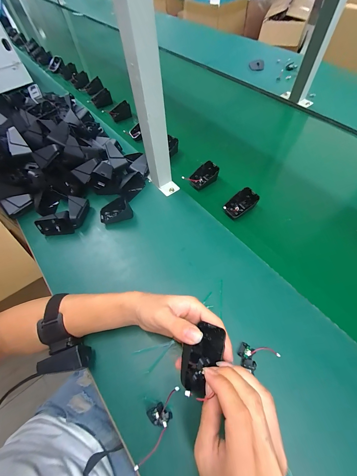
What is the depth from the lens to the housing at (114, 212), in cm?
48.6
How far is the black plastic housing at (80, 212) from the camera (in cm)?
48.4
